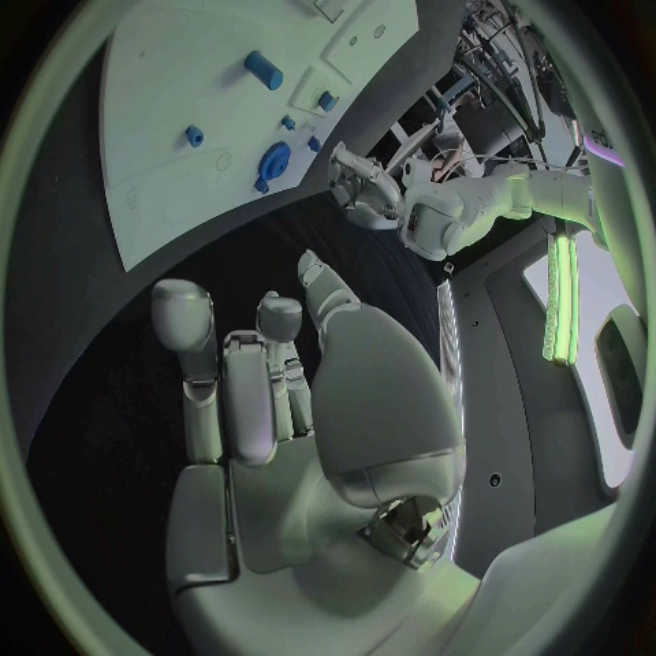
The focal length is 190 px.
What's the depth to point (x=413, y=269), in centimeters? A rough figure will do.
191
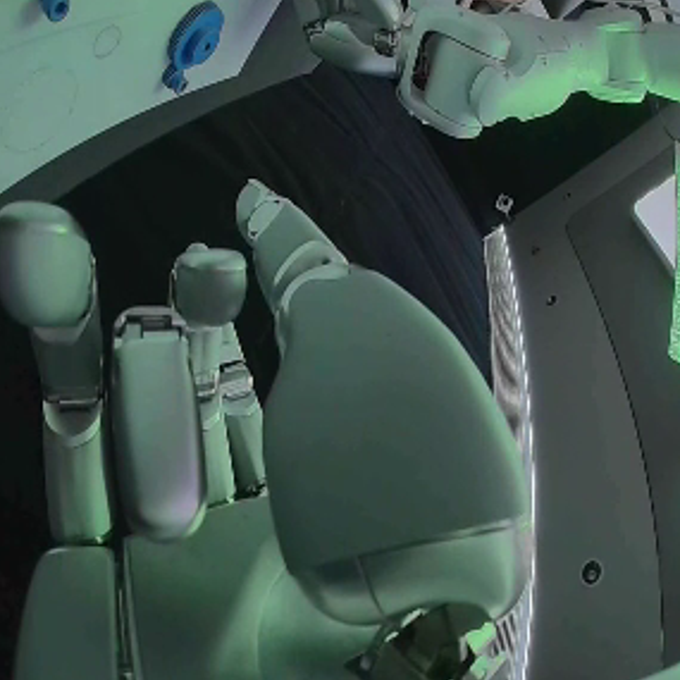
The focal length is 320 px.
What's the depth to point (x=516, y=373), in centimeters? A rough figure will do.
167
